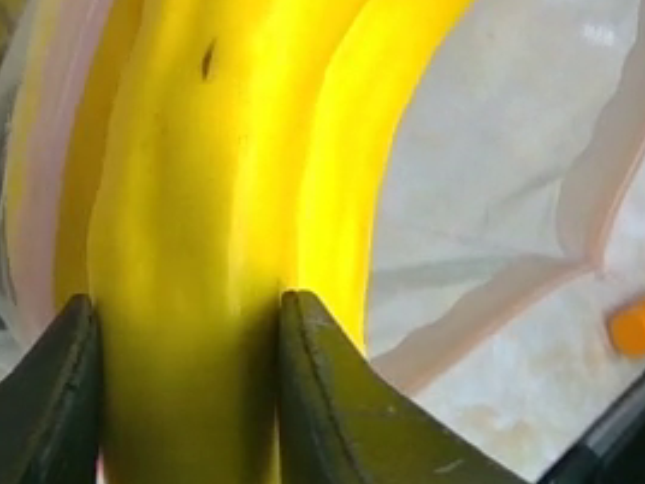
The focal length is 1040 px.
Query: Tell me the distance from the viewpoint to the spot at (196, 410).
a) 7.2 cm b) 13.5 cm c) 3.8 cm
Result: b) 13.5 cm
Query: depth of the spot at (123, 201)
a) 7.5 cm b) 4.2 cm c) 13.4 cm
Result: c) 13.4 cm
Query: The spot at (302, 309) is how far from the spot at (371, 429)?
a) 3.8 cm b) 17.0 cm c) 6.3 cm d) 10.3 cm
Result: a) 3.8 cm
Query: From the camera's point of view, is the spot at (302, 309) more than 6 cm away?
a) Yes b) No
Result: a) Yes
Query: What's the spatial distance between the spot at (174, 176) and the spot at (499, 352)?
a) 43.7 cm b) 22.9 cm
Result: a) 43.7 cm
